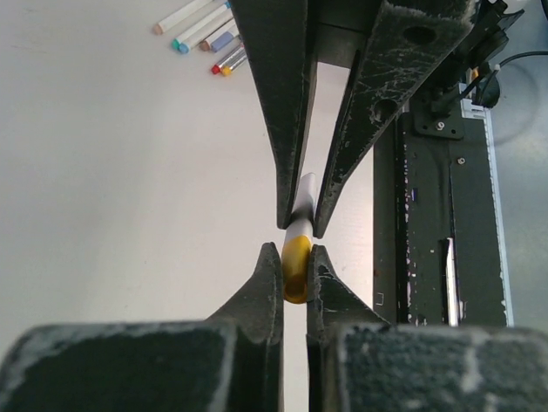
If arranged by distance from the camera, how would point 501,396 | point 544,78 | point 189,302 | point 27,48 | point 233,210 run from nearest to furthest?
1. point 501,396
2. point 189,302
3. point 233,210
4. point 27,48
5. point 544,78

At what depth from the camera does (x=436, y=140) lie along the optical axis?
0.47 metres

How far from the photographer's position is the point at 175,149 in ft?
1.45

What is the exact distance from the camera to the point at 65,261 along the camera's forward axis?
1.295 ft

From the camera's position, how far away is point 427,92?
482 millimetres

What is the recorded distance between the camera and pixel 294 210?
177mm

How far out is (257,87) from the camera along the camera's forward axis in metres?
0.12

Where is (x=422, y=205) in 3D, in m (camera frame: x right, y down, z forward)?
(0.182, -0.001, 0.445)

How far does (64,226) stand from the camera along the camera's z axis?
1.328 feet

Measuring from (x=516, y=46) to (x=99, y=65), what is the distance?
58.9cm

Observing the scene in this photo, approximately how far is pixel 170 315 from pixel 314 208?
265 millimetres

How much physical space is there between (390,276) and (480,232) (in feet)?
0.42

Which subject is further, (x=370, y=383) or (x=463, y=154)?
(x=463, y=154)

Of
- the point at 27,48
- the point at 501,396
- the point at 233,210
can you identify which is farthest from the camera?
the point at 27,48

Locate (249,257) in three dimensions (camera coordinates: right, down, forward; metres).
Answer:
(-0.026, 0.056, 0.411)

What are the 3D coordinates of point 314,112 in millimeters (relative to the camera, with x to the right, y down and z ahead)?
(53, -120, 477)

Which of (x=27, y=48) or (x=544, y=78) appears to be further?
(x=544, y=78)

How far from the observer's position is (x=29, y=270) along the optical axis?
0.39 metres

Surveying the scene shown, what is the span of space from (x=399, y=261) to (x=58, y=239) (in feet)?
1.21

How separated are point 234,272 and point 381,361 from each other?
1.251ft

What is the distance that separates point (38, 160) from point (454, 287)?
1.591 ft

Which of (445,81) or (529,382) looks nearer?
(529,382)

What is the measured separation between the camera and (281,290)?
3.81 inches
